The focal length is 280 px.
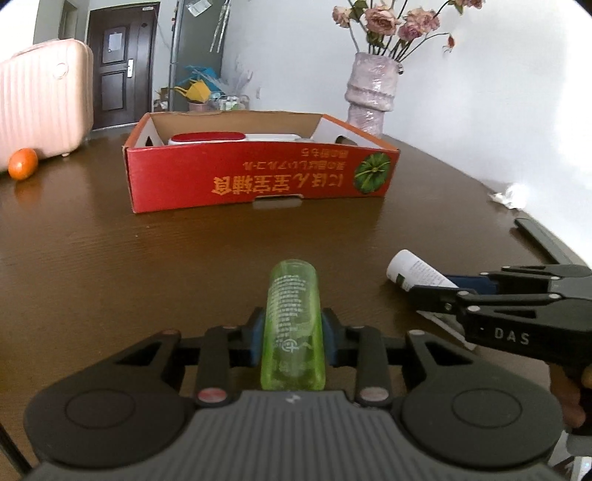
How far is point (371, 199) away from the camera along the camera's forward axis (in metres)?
0.358

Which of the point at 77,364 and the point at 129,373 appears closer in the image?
the point at 129,373

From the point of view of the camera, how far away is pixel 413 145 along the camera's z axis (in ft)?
2.598

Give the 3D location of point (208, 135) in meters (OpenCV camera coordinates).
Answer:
(-0.138, -0.178, 0.406)

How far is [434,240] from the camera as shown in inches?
11.64

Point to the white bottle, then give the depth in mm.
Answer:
(416, 273), 197 mm

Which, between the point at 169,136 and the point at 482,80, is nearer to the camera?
the point at 169,136

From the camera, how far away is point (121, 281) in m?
0.178

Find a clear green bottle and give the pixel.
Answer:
(292, 318)

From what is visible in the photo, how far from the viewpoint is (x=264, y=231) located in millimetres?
257

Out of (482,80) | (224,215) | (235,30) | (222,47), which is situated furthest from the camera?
(222,47)

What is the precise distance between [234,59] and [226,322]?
270.6 centimetres

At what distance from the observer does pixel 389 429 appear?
46 mm

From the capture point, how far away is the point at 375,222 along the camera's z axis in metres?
0.307

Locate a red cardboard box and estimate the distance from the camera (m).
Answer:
(259,181), 0.284 m

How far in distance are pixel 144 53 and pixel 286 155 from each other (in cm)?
470.3

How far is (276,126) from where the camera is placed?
1.553ft

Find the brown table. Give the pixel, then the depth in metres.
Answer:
(111,259), 0.193 metres

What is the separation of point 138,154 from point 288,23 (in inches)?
65.61

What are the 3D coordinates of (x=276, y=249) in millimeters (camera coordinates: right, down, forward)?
(-15, 2, 238)

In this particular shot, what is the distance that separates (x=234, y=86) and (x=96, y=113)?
2958mm
